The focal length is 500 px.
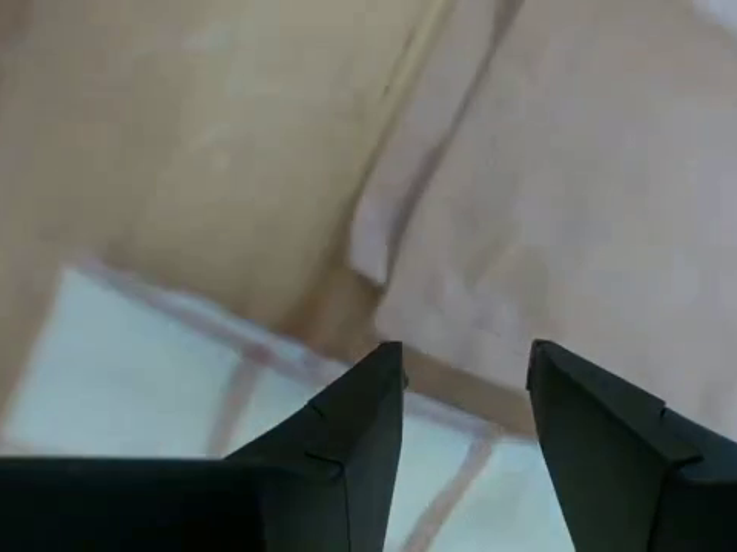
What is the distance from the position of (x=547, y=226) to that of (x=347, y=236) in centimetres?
5.9

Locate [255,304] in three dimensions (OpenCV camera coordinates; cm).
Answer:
(-3.3, 0.8, 14.8)

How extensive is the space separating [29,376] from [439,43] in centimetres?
14.4

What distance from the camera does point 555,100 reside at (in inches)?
5.44

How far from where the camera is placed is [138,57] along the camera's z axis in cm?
13.5

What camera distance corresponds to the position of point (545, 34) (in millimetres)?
135

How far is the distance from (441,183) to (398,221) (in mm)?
17

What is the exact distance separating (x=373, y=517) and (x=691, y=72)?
0.483ft

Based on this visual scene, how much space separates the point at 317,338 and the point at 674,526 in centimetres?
11.0

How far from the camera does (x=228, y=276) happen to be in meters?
0.146

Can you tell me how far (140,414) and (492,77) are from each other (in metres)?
0.137

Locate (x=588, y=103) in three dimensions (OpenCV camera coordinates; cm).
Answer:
(6.3, -5.0, 13.8)

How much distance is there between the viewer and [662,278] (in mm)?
148

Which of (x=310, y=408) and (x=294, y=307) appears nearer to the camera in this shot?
(x=310, y=408)

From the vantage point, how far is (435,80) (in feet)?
0.449

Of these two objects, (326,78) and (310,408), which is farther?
(326,78)

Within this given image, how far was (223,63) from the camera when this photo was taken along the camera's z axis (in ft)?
0.445

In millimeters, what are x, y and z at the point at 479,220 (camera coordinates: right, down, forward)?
(33, -16, 144)

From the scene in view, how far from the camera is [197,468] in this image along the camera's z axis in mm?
36

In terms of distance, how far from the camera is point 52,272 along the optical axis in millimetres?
145
